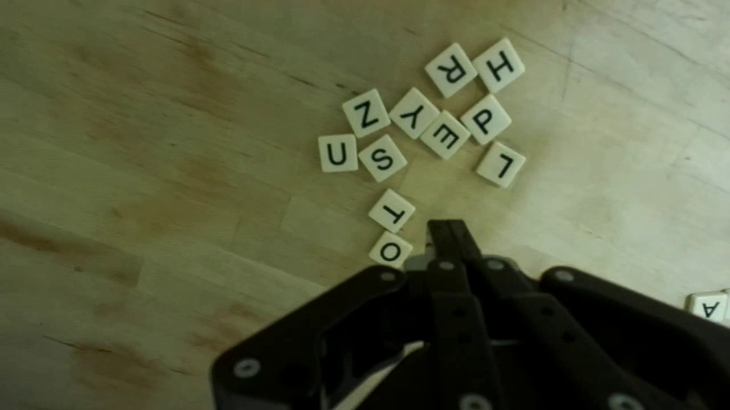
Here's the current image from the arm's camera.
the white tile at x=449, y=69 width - 19mm.
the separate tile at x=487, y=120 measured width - 19mm.
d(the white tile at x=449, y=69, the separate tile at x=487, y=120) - 32mm.
